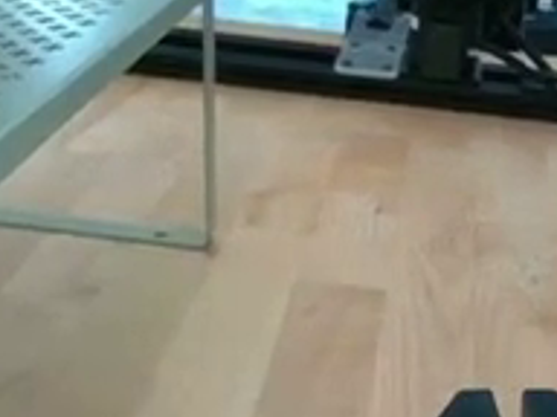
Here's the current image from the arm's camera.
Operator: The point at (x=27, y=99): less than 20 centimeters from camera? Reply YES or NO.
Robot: NO
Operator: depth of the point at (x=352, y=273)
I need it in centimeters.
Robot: 50.7 centimeters
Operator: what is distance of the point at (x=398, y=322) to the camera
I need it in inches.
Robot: 18.3 inches
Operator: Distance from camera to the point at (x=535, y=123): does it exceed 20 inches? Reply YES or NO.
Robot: YES
